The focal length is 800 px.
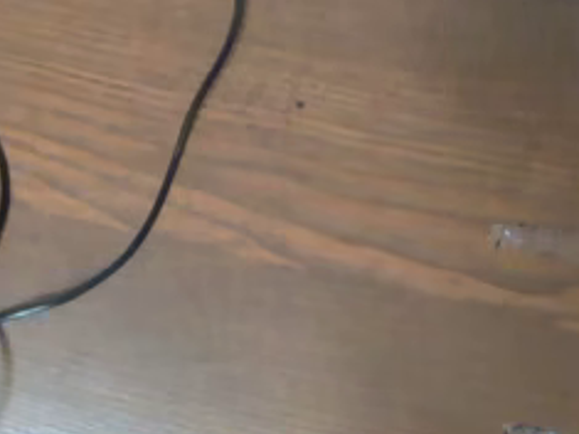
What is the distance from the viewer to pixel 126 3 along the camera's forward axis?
0.498 meters

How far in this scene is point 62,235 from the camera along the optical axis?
47.1 centimetres

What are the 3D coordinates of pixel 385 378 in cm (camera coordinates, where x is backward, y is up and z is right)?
(-47.1, -9.1, 5.2)

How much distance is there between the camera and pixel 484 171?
494 mm

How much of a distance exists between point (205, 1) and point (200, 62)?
40 mm

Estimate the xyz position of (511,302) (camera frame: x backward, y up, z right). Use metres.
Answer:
(-0.483, -0.048, 0.121)

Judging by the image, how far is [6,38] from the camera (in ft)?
1.604

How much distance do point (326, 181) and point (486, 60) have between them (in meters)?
0.118

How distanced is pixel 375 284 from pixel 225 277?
8.6 cm

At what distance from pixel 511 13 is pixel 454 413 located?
23.6 centimetres

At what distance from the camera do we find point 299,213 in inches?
19.02

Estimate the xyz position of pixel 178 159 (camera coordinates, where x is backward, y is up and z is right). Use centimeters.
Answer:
(-48.2, 3.5, -6.8)

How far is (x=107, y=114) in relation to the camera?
0.485 metres

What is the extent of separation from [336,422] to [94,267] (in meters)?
0.166

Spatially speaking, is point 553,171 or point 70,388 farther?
point 553,171

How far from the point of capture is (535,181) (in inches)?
19.50

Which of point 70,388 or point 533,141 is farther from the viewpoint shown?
point 533,141

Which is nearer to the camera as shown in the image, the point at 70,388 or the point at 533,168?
the point at 70,388

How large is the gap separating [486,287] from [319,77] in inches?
6.10

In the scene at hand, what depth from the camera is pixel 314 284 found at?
18.77 inches

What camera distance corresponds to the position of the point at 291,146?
0.489 m
